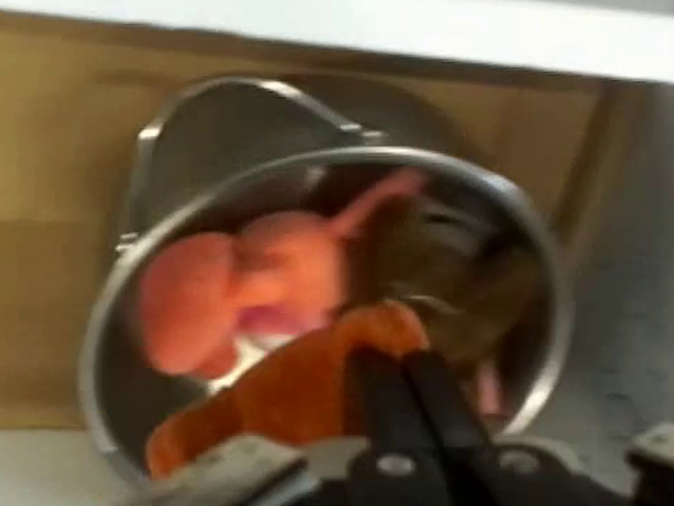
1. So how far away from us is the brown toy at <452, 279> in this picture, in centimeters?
Roughly 25.6cm
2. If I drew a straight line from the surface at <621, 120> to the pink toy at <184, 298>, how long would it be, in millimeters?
Roughly 124mm
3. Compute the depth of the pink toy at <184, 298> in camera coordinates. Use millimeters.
Roughly 255mm
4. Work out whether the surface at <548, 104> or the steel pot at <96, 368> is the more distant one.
The surface at <548, 104>
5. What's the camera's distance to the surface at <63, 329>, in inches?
Roughly 11.4in
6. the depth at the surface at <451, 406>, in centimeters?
Roughly 14.7cm
